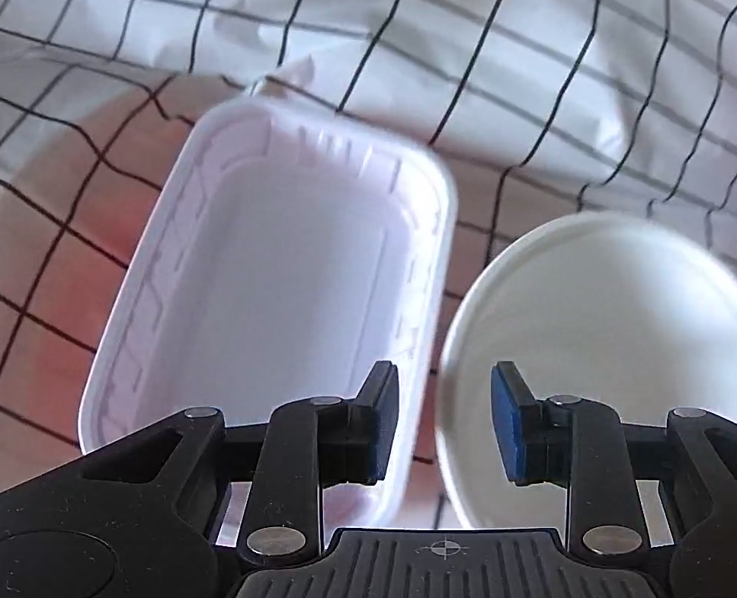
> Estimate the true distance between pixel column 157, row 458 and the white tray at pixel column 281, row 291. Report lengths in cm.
approx. 16.6 cm
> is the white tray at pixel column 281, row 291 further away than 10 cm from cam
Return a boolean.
true
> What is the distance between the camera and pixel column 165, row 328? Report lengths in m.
approx. 0.228 m
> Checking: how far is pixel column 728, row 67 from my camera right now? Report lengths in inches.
approx. 10.4 in
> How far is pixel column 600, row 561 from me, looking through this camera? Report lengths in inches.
approx. 2.3 in
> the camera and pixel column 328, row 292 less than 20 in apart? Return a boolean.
true
